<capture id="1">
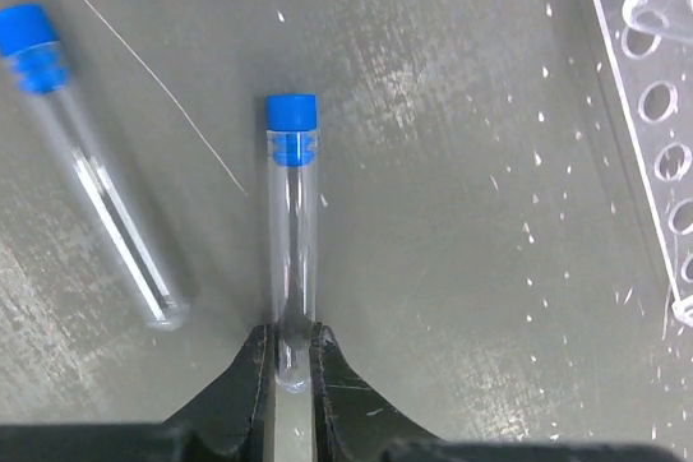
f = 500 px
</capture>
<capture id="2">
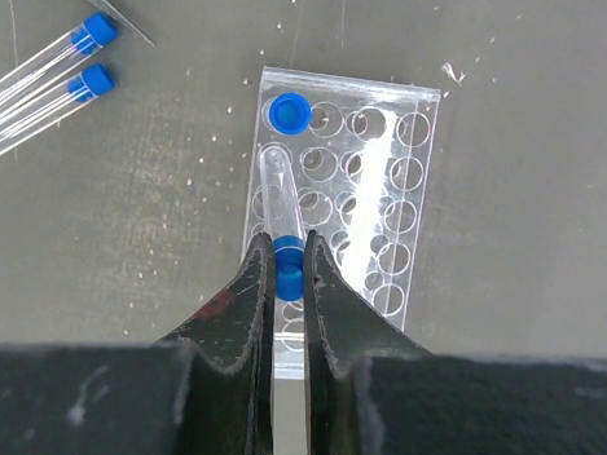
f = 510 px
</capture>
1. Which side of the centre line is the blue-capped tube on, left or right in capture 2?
Left
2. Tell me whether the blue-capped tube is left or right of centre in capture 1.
Left
